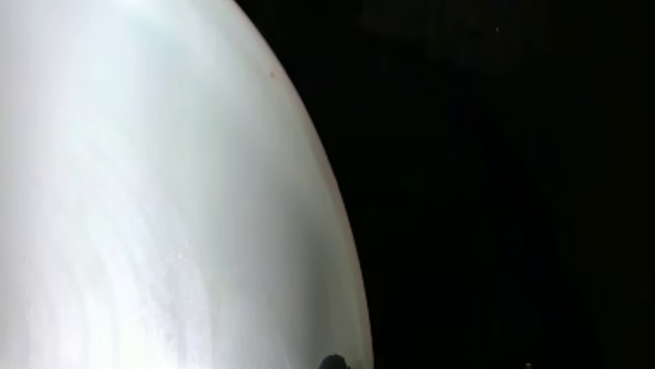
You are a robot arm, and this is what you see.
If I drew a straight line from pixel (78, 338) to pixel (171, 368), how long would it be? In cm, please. Approximately 2.1 centimetres.
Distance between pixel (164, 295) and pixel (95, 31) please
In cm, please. Approximately 5.3 centimetres.
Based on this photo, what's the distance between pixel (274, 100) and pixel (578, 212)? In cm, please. Approximately 5.7 centimetres.
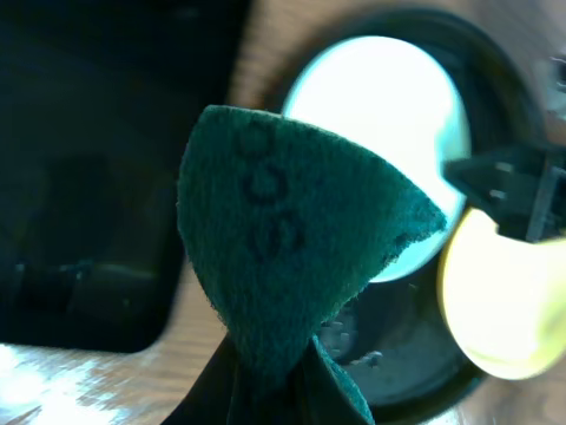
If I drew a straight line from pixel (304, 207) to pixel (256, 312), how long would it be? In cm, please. Approximately 2.1 centimetres.
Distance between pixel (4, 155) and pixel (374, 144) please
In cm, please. Approximately 25.4 centimetres.
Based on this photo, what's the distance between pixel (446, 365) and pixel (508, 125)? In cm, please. Approximately 25.3 centimetres.
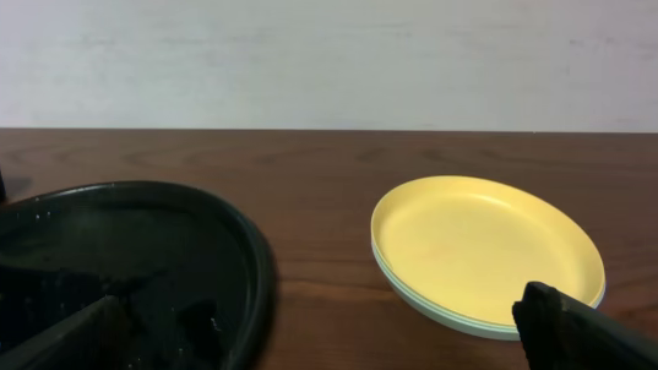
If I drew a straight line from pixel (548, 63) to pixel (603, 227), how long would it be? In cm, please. Approximately 26.4 centimetres.
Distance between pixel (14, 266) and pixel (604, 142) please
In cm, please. Approximately 73.6 centimetres.
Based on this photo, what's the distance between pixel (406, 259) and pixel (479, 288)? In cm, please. Approximately 6.3 centimetres.
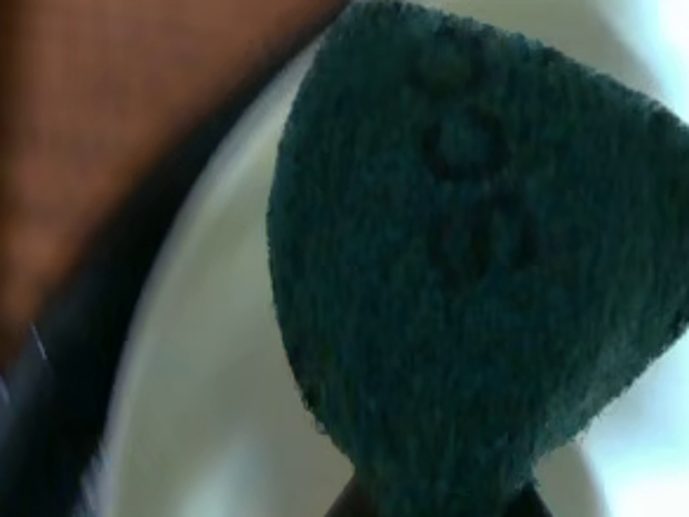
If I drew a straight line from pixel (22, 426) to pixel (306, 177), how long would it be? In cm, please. Approximately 7.2 centimetres.
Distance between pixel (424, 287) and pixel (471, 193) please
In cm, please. Approximately 1.1 centimetres.
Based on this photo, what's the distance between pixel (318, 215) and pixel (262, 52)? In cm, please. Approximately 6.6 centimetres.
